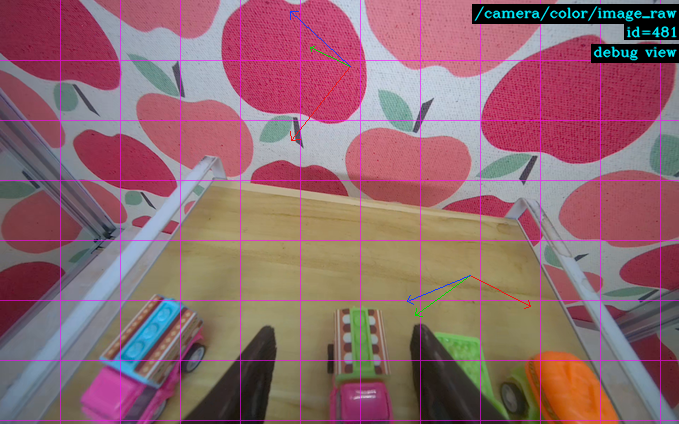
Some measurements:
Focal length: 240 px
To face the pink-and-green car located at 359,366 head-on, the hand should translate 0.3 in right and 0.8 in down.
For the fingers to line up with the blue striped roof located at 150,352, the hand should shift 3.2 in left.
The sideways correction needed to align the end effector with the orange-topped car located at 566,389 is 3.9 in right.
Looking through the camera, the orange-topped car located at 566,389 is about 4.1 in away.
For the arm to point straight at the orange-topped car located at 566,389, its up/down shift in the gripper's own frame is 1.1 in down.
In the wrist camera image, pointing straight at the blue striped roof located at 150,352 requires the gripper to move down.
